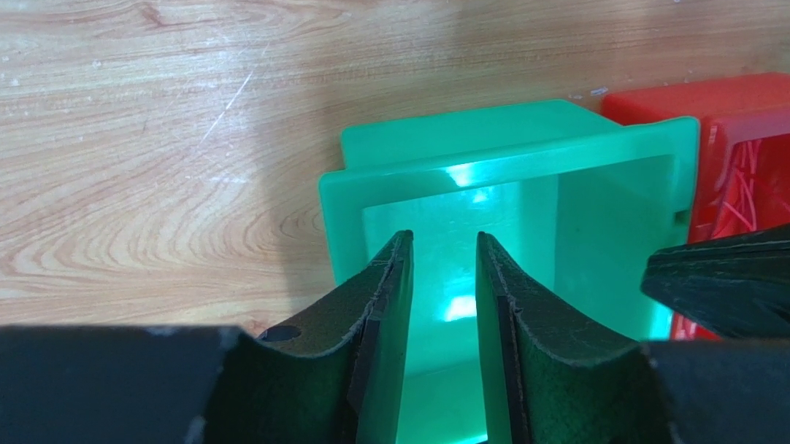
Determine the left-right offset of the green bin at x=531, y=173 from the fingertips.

2.6 centimetres right

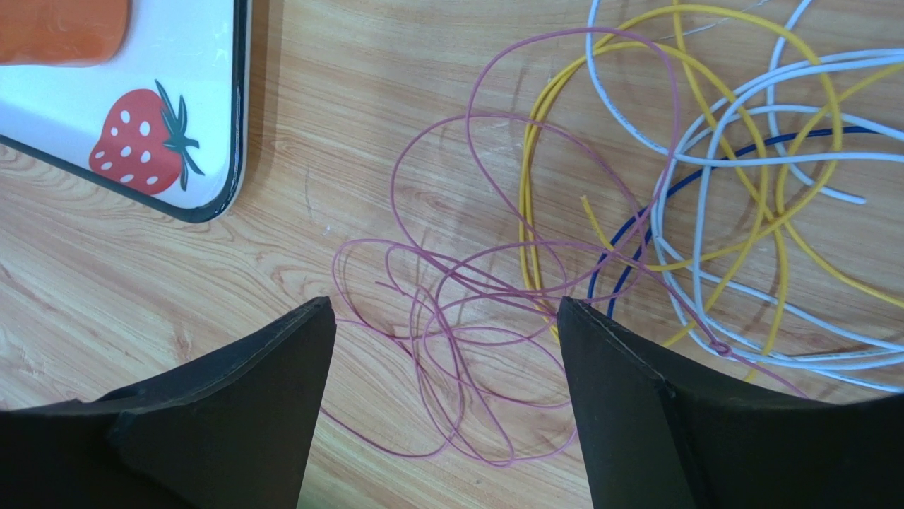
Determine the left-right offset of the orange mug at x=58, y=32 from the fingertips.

18.2 centimetres left

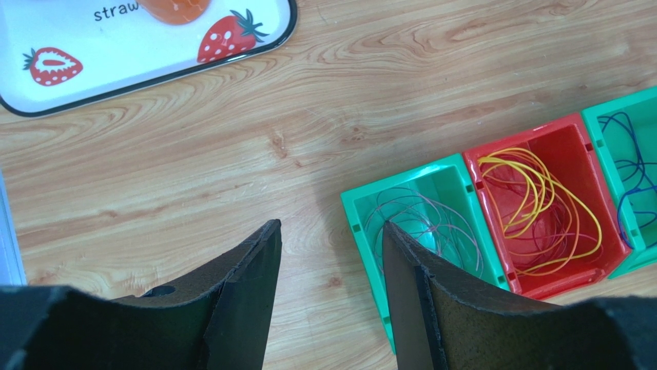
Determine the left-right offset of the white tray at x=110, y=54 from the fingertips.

26.5 centimetres left

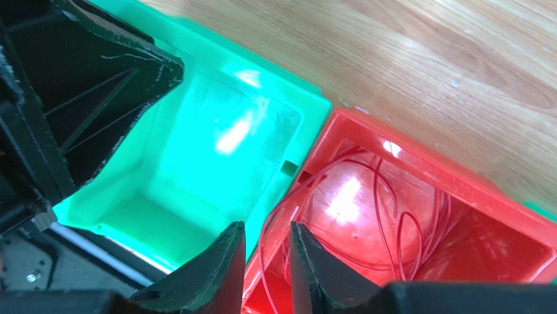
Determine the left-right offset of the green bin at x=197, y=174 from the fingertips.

5.4 centimetres left

